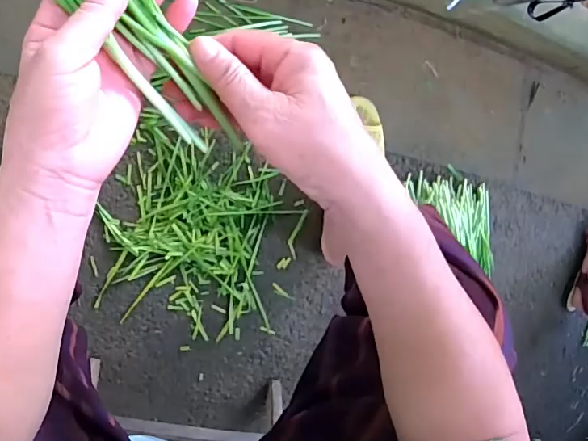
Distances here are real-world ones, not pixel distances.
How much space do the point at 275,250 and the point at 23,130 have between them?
2.006ft

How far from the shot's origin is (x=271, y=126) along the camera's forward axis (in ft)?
0.86

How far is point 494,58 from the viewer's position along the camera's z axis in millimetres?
890

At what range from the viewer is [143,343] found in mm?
793

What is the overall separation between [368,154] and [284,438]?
31.2cm

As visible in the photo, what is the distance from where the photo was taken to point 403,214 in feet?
0.89

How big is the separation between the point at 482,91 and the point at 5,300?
0.88 metres

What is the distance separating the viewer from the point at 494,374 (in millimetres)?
297

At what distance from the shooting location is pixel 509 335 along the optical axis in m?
0.38

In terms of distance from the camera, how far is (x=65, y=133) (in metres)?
0.22

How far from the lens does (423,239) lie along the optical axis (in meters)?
0.28

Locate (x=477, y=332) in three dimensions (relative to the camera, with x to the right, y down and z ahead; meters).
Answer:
(0.122, 0.070, 0.298)

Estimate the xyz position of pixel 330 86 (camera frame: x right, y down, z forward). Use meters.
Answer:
(0.023, -0.071, 0.268)

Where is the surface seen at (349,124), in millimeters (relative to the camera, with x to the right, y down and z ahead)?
(32, -50, 266)

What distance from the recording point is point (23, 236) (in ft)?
0.76
